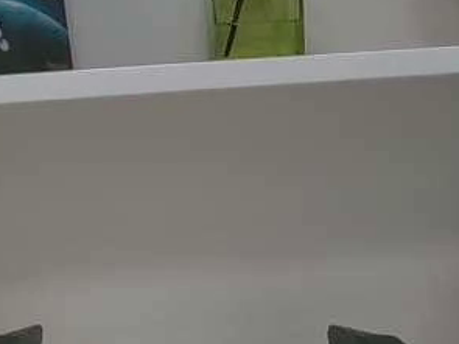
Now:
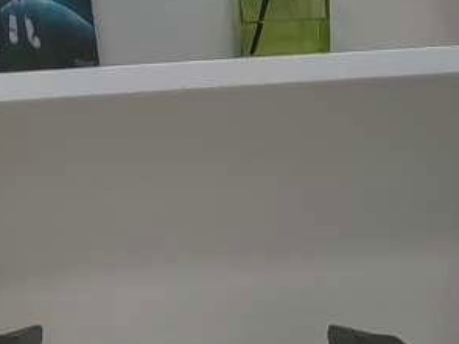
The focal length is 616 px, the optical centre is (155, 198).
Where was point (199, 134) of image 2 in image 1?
[175, 137]
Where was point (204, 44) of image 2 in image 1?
[179, 46]
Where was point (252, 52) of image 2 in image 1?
[227, 53]
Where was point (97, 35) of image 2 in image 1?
[70, 37]
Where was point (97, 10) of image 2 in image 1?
[70, 12]
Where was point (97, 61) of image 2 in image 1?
[71, 64]
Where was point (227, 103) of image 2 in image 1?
[203, 105]
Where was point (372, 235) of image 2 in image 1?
[350, 237]
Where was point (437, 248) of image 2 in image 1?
[415, 249]
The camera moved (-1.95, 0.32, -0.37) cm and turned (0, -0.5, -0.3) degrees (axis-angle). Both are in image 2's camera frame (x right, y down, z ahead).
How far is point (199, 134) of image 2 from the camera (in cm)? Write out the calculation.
Same point in image 1: (175, 137)
Lens distortion: small
With the camera's turn undone = (175, 137) rotated by (0, 0.5, 0.3) degrees = (181, 137)
Parallax in x = 181 − 199 = -18 px
Pixels from centre = 181 − 155 = 26 px
Depth = (focal length × move right − pixels from centre × move ahead) / parallax = (616 × (-1.95) − 26 × (-0.37)) / (-18) = (-1201.2 − (-9.62)) / (-18) = -1191.58 / (-18) = 66.2 cm
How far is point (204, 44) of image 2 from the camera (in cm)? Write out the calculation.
Same point in image 1: (179, 46)
Lens distortion: small
With the camera's turn undone = (179, 46) rotated by (0, 0.5, 0.3) degrees = (185, 46)
Parallax in x = 185 − 204 = -19 px
Pixels from centre = 185 − 155 = 30 px
Depth = (focal length × move right − pixels from centre × move ahead) / parallax = (616 × (-1.95) − 30 × (-0.37)) / (-19) = (-1201.2 − (-11.1)) / (-19) = -1190.1 / (-19) = 62.6 cm
